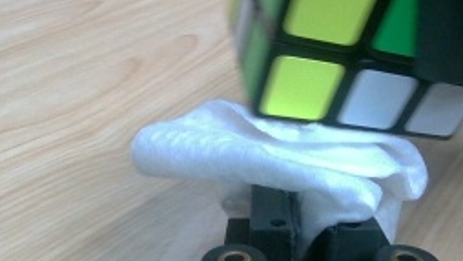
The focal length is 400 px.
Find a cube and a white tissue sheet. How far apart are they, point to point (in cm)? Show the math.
Cube: pixel (323, 17), depth ~ 7.2 cm
White tissue sheet: pixel (352, 170), depth ~ 8.8 cm
Offset in the image plane ~ 2.9 cm
Depth offset = 8.8 - 7.2 = 1.6 cm
Distance = sqrt(offset in the image plane**2 + depth offset**2) = sqrt(2.9**2 + 1.6**2) = 3.3 cm
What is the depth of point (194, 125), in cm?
9.7
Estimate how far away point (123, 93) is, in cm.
19.2
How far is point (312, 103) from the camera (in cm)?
8.7
